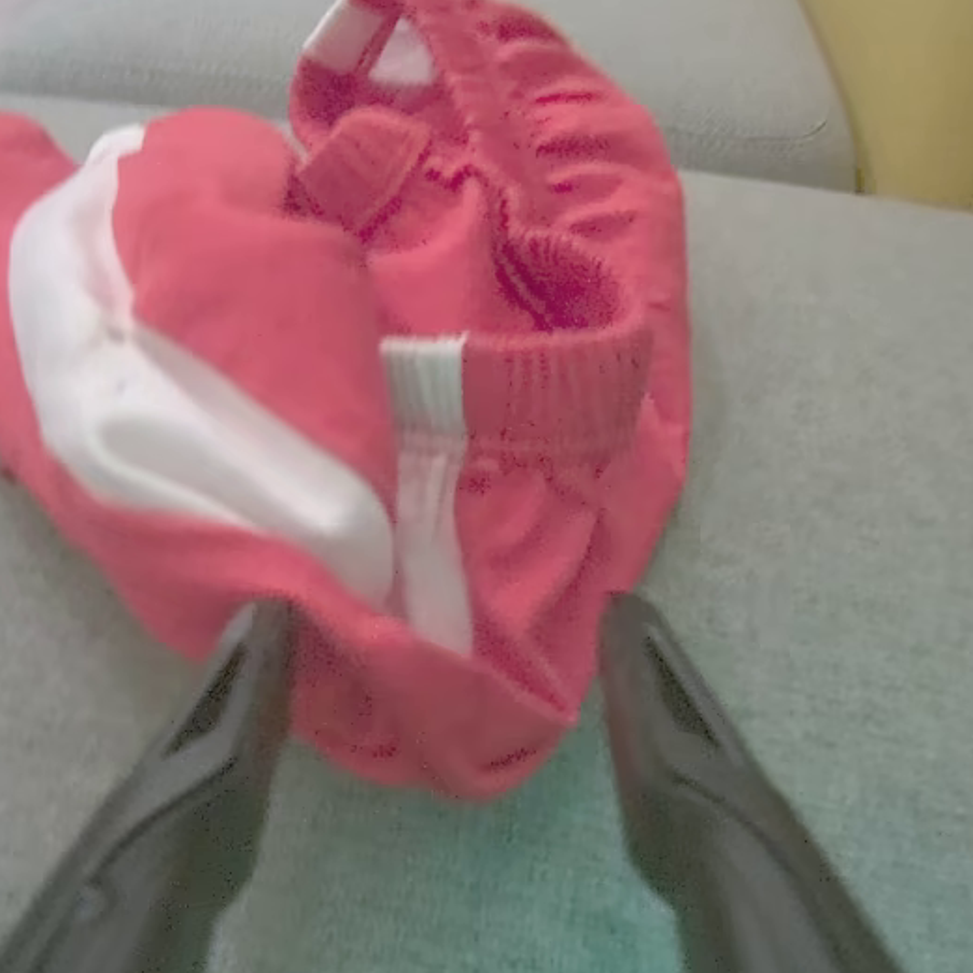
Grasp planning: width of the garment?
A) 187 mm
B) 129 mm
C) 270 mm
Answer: B
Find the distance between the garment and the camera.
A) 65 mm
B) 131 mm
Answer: B
